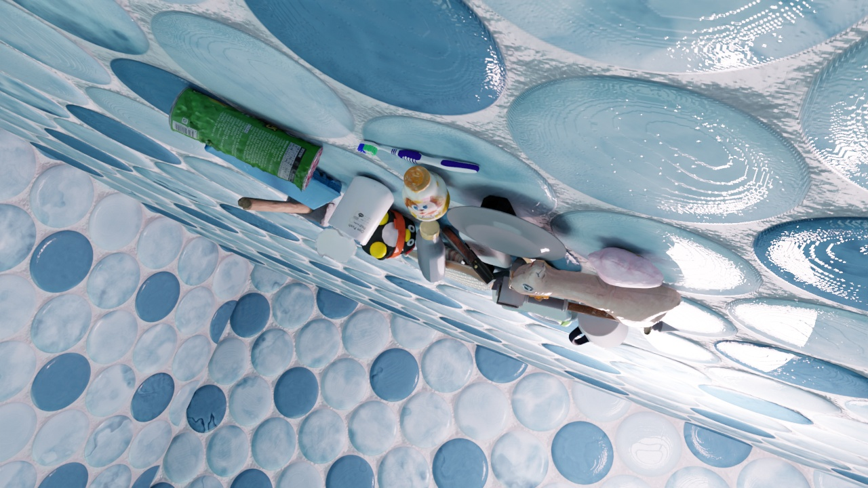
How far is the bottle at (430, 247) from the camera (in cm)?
115.0
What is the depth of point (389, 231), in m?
1.12
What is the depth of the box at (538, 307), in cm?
126.8
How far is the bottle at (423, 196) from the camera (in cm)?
85.8
